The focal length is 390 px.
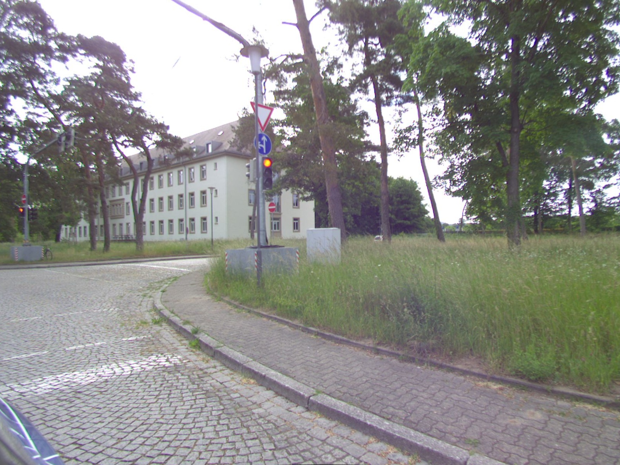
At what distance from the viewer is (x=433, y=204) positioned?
33040mm

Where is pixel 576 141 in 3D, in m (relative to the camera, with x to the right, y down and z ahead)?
(10.78, -3.58, 15.21)

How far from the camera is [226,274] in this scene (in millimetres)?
10183

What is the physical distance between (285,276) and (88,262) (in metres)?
22.5

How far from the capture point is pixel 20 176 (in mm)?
29586

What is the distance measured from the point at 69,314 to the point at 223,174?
43246 mm

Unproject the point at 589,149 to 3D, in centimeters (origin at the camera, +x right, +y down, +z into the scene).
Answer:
(1257, -362, 1685)

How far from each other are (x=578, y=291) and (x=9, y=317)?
31.5ft

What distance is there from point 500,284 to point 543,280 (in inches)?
20.5

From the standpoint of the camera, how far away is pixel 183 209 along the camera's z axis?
2226 inches

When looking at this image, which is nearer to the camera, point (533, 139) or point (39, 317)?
point (39, 317)

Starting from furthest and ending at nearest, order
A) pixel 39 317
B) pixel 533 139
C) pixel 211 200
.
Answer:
1. pixel 211 200
2. pixel 533 139
3. pixel 39 317

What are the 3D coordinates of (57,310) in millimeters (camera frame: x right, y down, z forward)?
(-5317, 1611, 8399)

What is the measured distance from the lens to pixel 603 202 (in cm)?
7739

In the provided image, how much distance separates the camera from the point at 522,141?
19.0 m

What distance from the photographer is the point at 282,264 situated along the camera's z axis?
904 cm

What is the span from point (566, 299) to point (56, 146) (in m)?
29.7

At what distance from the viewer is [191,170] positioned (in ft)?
181

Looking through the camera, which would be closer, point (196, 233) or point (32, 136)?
point (32, 136)

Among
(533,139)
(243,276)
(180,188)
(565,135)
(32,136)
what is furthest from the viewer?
(180,188)

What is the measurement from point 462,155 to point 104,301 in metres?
18.9

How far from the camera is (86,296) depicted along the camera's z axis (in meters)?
10.7

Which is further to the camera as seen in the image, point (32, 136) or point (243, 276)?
point (32, 136)
